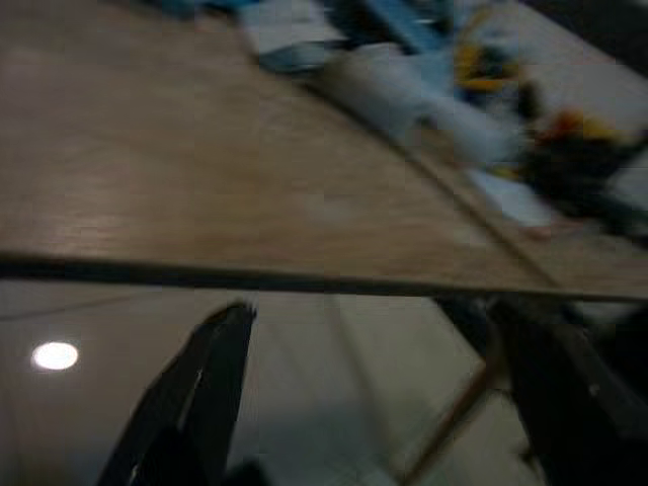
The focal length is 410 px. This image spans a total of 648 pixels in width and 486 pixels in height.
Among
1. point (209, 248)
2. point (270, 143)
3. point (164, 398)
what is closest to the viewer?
point (164, 398)

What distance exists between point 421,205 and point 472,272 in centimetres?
6.0

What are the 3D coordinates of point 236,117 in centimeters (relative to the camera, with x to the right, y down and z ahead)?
(-5.1, -7.0, 23.1)

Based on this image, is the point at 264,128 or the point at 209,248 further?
the point at 264,128

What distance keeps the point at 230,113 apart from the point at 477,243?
0.184m

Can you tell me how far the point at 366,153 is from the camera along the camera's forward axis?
296 mm

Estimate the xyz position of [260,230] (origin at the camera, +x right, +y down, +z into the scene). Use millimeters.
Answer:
(-28, -5, 172)

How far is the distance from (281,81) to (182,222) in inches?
7.72

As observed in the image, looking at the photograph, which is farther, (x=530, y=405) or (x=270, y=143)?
(x=270, y=143)

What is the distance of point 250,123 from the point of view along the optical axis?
0.773 feet

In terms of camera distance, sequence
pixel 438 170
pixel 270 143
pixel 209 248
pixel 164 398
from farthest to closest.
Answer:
pixel 438 170 → pixel 270 143 → pixel 209 248 → pixel 164 398

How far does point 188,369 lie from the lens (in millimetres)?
77

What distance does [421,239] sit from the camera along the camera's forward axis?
24.4 cm

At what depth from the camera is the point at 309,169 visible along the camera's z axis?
23.3 cm

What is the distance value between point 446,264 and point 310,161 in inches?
3.88

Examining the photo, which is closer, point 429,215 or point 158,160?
point 158,160

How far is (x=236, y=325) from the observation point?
9.7cm

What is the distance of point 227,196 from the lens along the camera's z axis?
17.7 cm

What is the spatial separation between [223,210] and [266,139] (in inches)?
3.05

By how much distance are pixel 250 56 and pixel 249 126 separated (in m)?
0.113

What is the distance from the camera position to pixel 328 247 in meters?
0.189

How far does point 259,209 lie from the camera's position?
0.182 meters

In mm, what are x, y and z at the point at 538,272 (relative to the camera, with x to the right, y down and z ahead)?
(156, 23, 304)
